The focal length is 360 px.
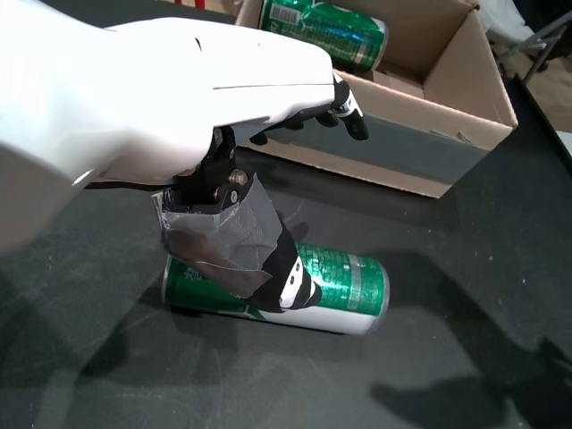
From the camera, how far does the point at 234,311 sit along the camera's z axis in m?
0.22

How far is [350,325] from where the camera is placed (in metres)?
0.23

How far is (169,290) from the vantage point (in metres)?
0.20

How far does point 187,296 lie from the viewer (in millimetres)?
205

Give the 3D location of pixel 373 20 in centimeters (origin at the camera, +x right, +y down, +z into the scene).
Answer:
(8.8, -21.2, 38.4)

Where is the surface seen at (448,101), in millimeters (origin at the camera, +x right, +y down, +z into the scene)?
(169, -122, 383)

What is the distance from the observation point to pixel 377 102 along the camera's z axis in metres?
0.26

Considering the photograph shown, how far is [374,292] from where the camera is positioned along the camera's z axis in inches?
8.85

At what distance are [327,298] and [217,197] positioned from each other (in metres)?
0.12

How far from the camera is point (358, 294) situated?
0.22m

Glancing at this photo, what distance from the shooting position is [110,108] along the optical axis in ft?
0.28

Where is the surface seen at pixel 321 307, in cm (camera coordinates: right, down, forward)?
(1.8, 5.7, 21.9)

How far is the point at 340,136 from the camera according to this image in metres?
0.29
